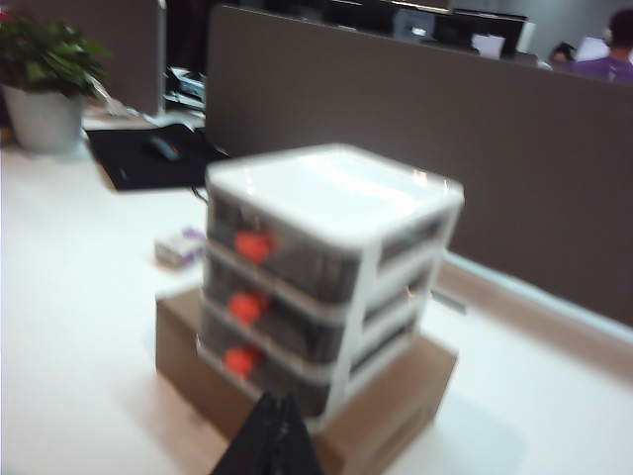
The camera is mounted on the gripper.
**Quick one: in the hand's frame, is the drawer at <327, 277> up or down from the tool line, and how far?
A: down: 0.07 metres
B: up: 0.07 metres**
A

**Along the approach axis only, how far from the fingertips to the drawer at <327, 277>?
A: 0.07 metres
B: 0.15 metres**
B

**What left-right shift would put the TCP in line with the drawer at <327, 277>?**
right: 0.01 metres

